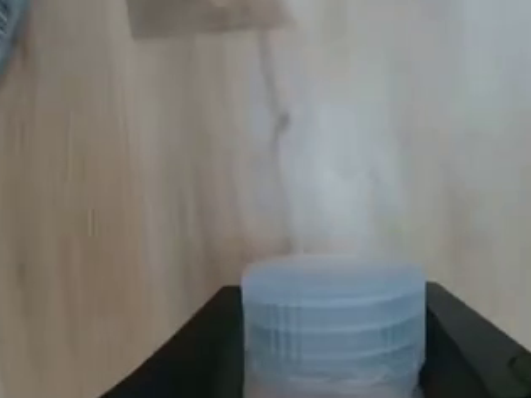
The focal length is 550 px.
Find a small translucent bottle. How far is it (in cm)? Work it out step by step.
Pixel: (334, 309)
Edges: (245, 387), (417, 389)
Span in pixels = √((417 − 245)² + (389 − 387)²) = 172 px
Actual span ≈ 2.7 cm
Depth = focal length × actual span ÷ span in pixels = 550 × 2.7 ÷ 172 = 8.6 cm
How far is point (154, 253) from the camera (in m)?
0.142
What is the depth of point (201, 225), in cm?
14.3
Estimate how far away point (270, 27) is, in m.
0.144
